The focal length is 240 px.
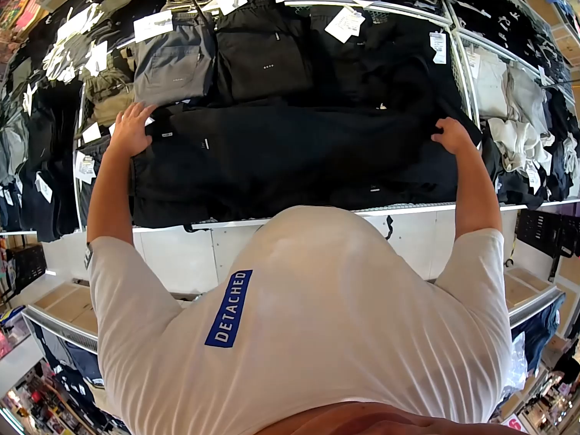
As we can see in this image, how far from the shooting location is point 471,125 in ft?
1.88

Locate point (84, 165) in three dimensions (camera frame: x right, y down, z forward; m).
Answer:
(-0.682, -0.169, 0.551)

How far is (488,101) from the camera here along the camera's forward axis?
0.60m

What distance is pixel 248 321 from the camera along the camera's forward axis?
0.24m

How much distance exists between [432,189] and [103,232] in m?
0.82

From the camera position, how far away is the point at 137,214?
61.0cm

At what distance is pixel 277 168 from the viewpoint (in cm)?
59.7

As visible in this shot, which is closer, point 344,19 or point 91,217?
point 91,217

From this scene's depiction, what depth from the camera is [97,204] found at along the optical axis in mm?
312

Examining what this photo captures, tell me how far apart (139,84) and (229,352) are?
0.74m

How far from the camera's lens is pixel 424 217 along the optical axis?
1.46 m

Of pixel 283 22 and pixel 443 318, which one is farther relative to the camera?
pixel 283 22

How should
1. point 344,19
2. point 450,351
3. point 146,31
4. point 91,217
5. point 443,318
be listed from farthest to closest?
point 344,19 > point 146,31 > point 91,217 > point 443,318 > point 450,351

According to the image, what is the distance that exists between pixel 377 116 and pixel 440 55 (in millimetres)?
430

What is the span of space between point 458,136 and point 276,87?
0.49 meters

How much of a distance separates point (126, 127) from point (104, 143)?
0.803ft

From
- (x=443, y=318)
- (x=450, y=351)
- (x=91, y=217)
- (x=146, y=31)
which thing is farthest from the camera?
(x=146, y=31)

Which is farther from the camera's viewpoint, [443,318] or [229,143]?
[229,143]

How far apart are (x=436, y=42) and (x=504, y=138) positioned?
1.314 ft

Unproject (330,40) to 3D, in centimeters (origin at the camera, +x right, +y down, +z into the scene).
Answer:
(13.2, -56.0, 59.3)

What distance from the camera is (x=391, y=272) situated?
0.29 m

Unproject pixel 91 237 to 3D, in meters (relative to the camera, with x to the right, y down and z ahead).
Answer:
(-0.329, 0.036, 0.289)

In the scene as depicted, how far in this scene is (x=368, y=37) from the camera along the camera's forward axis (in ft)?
1.80
